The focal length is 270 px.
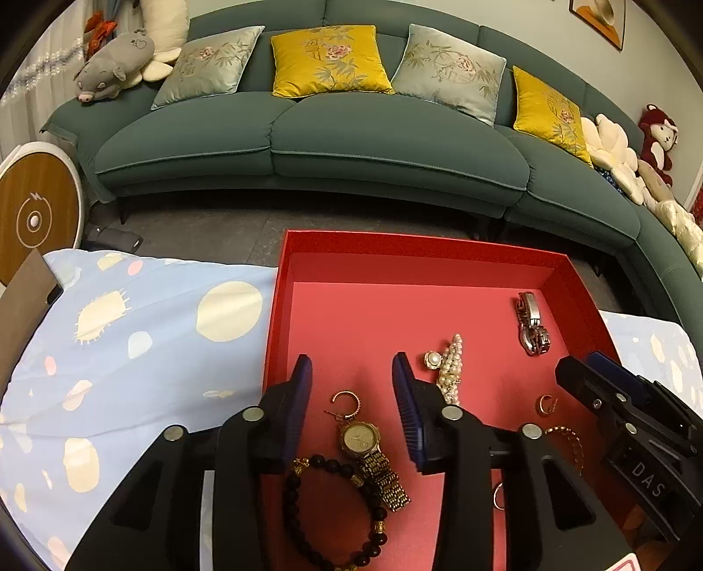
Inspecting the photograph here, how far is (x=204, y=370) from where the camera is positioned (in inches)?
5.92

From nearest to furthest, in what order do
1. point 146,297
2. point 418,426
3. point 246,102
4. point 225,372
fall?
1. point 418,426
2. point 225,372
3. point 146,297
4. point 246,102

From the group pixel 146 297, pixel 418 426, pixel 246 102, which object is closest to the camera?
pixel 418 426

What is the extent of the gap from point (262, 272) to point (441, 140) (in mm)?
602

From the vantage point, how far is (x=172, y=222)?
841mm

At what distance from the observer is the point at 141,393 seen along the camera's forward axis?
13.1 centimetres

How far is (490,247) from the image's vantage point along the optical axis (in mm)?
185

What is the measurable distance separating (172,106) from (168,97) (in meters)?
0.14

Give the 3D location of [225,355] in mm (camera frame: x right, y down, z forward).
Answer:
(-83, 39, 160)

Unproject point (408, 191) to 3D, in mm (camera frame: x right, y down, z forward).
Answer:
(147, -276, 675)

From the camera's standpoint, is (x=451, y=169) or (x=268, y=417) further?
(x=451, y=169)

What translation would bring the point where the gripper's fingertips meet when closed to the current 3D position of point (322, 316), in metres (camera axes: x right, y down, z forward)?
(-0.021, -0.020, 0.055)

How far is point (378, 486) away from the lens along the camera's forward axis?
4.54 inches

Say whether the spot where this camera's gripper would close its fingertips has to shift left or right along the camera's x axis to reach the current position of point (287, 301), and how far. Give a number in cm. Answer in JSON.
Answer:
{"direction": "left", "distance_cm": 4.2}

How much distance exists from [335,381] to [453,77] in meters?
1.07

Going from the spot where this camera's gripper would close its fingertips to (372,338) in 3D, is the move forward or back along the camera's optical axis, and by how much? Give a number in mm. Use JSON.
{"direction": "forward", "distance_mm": 50}

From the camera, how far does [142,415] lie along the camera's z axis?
0.400 ft

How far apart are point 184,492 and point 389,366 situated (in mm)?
138

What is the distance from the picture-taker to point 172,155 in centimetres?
55.5

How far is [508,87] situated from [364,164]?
87.6 centimetres

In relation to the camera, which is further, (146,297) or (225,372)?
(146,297)

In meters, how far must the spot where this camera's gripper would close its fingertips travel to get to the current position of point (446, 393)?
0.06

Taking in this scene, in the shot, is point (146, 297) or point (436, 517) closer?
point (436, 517)

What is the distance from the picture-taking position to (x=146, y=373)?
0.14 m

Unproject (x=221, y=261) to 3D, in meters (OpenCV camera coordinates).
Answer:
(-0.395, -0.103, 0.745)

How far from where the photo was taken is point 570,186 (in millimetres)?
592

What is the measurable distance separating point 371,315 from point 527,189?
0.72 metres
